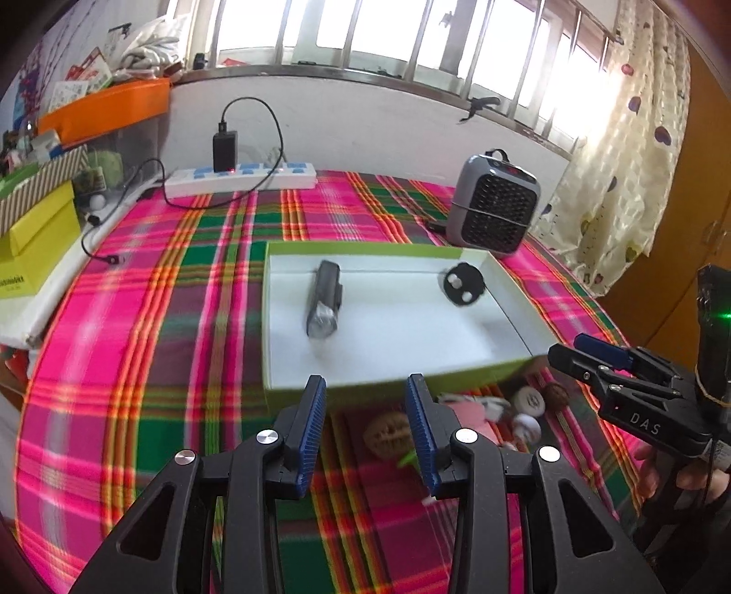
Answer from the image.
- Could you check if the surface at 312,520 is closer to the camera than 60 mm?
- No
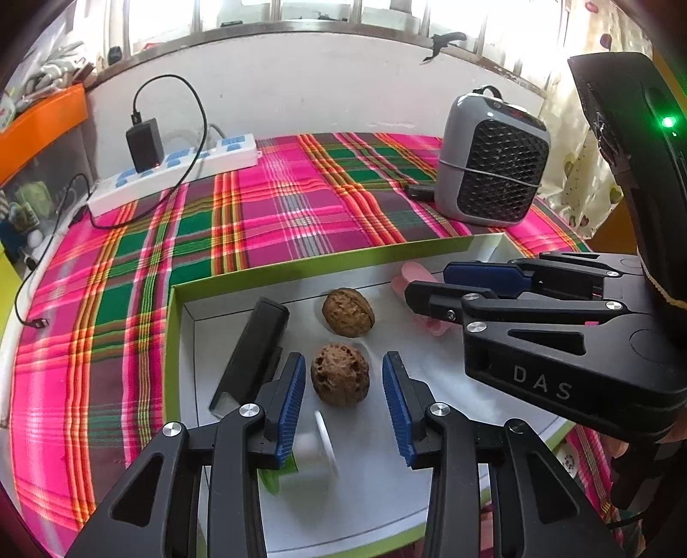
- Could you check if the surface at 266,334 is closer to the camera than 300 mm?
- Yes
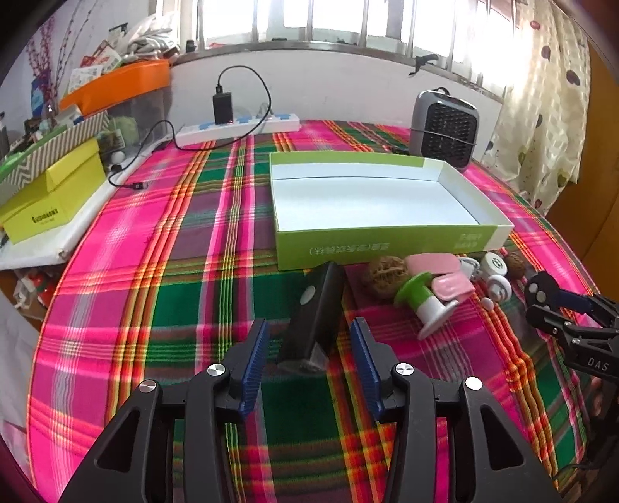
- Could you check if the surface at 495,292 is closer to the camera than 91 mm?
- No
